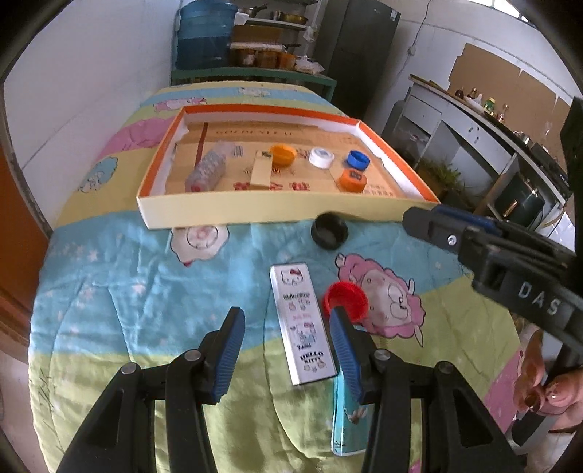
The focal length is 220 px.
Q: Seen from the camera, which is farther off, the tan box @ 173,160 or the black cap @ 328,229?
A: Farther: the tan box
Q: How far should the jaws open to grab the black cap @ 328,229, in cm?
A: It measures about 2.8 centimeters.
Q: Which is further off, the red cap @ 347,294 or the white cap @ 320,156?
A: The white cap, by depth.
